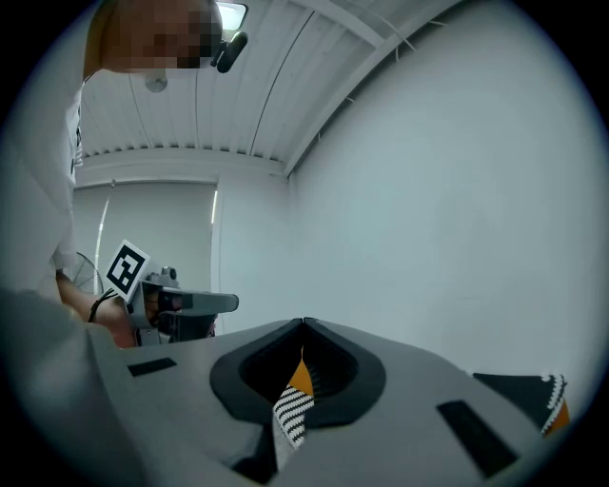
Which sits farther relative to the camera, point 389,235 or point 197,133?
point 197,133

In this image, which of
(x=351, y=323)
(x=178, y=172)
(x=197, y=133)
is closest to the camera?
(x=351, y=323)

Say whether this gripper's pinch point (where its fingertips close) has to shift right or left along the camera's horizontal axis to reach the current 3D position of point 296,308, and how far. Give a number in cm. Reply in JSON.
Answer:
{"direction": "left", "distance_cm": 10.1}

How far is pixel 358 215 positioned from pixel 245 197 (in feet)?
5.097

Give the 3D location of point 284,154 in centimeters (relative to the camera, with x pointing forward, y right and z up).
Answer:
(202.5, -32.2, 142.3)

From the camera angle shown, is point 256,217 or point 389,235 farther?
point 256,217

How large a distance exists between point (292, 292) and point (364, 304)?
3.530ft

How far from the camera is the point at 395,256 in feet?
2.611

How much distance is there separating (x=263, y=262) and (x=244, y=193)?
3.353 feet

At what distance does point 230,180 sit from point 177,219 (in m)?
0.915

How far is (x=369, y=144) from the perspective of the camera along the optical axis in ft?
3.135

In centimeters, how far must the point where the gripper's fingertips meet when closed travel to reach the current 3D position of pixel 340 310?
124.3

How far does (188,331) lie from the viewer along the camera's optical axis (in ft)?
0.510

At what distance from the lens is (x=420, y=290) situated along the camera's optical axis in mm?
639

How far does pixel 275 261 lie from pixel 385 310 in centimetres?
139.6

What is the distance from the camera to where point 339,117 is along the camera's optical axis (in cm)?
126.6

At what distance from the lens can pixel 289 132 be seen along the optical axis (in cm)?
162.3

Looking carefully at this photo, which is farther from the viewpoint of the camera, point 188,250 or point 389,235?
point 188,250

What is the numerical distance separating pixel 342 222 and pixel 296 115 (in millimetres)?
1419

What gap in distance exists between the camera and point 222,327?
4.481ft

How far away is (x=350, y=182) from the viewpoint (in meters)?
1.154

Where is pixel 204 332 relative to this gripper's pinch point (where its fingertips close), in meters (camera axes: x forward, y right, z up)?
(0.063, -0.143, -0.078)

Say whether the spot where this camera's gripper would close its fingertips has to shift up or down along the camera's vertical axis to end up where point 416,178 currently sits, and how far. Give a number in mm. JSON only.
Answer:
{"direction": "up", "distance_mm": 444}

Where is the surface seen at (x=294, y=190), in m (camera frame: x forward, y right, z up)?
(2.146, -0.156, 0.846)

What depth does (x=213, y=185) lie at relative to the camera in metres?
1.845

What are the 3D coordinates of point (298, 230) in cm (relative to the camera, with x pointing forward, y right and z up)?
(197.4, -8.7, 20.0)

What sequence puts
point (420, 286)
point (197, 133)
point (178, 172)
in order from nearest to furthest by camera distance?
1. point (420, 286)
2. point (197, 133)
3. point (178, 172)
